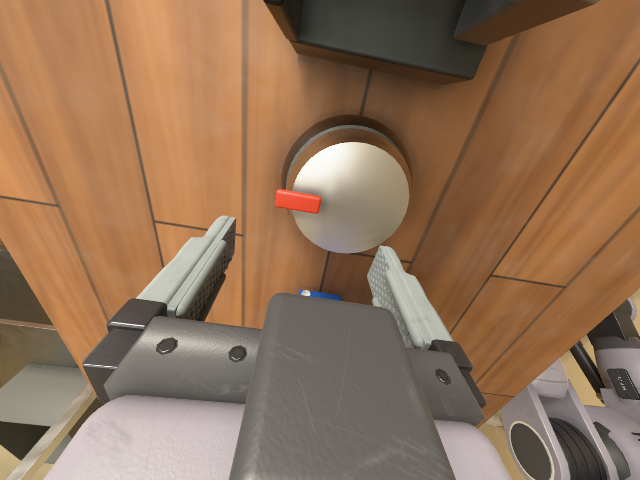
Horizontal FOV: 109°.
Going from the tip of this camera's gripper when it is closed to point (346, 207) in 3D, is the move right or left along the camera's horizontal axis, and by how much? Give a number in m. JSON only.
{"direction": "right", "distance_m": 0.028}

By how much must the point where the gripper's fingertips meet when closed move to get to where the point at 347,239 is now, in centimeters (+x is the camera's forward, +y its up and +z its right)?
(2.1, 0.7, 3.0)

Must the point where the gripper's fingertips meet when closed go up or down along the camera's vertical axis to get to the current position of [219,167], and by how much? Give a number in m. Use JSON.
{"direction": "up", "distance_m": 0.070}

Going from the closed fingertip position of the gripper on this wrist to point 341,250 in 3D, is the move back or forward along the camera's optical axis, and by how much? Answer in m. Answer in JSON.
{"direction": "forward", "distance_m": 0.028}

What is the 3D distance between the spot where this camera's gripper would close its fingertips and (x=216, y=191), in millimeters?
116

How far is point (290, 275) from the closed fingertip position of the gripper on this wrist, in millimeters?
112

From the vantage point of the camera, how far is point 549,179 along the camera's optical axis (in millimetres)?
201

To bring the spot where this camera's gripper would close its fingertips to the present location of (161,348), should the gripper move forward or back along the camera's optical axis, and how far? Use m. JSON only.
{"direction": "back", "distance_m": 0.100}

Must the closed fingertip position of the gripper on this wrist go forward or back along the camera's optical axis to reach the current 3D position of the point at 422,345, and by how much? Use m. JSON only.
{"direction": "back", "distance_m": 0.063}

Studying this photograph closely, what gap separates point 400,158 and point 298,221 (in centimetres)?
8.4

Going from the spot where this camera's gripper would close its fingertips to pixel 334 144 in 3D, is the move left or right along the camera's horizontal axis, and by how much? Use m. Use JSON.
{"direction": "right", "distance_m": 0.018}

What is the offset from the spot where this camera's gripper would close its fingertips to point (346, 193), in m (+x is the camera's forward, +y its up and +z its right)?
(0.000, 0.038, 0.027)

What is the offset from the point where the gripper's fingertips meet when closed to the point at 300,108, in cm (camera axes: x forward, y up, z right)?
(2.1, 10.8, -0.6)

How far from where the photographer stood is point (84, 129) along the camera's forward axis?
0.191 m

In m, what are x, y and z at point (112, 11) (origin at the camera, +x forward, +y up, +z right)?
(0.154, 0.152, -0.138)

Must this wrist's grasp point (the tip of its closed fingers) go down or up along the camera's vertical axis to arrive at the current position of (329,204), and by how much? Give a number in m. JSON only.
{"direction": "up", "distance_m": 0.031}

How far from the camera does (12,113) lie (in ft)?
0.611

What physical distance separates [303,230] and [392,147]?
0.281ft

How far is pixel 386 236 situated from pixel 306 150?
0.285 feet

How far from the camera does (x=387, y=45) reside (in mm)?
128
